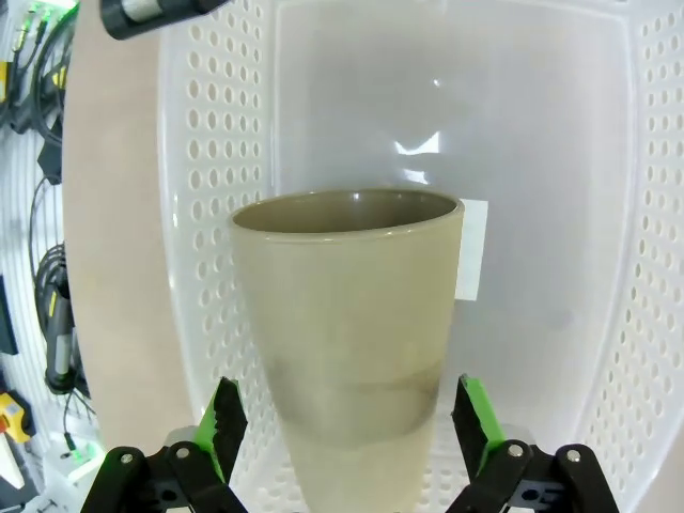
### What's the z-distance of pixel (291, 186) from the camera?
8.2 inches

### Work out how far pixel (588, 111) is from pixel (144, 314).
11.9 inches

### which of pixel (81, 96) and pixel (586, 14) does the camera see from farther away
pixel (81, 96)

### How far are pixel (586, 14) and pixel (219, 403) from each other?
10.0 inches

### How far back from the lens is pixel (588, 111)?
6.4 inches

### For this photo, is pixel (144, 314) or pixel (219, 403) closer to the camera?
pixel (219, 403)

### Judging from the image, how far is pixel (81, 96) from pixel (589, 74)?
13.5 inches

